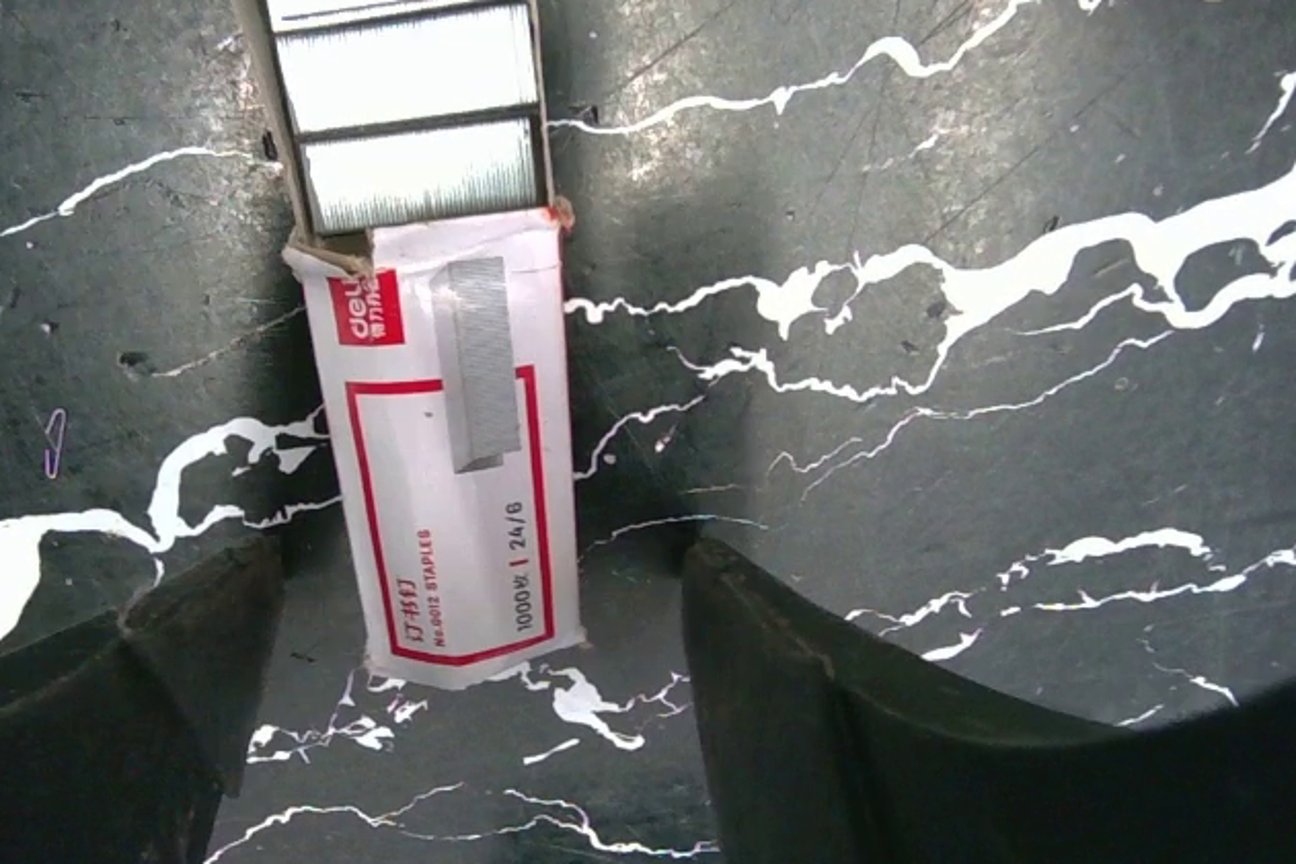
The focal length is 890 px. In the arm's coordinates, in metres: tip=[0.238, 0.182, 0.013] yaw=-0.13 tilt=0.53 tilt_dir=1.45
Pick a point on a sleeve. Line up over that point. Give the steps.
Sleeve: at (461, 503)
Where the gripper would land: (474, 553)
Error right in the picture ≈ 0.000 m
Error up in the picture ≈ 0.018 m
Picture right, in the arm's axes = (cos(yaw), sin(yaw)) = (cos(-0.13), sin(-0.13)) = (0.992, -0.130)
Picture up, in the arm's axes = (-sin(yaw), cos(yaw)) = (0.130, 0.992)
Move = error right × picture right + error up × picture up = 0.000 × (0.992, -0.130) + 0.018 × (0.130, 0.992) = (0.002, 0.018) m
Target = tip + move = (0.238, 0.182) + (0.002, 0.018) = (0.240, 0.200) m
Length of the move = √(0.002² + 0.018²) = 0.018 m
Lined up already (within 0.02 m)? 0.018 < 0.02, so yes
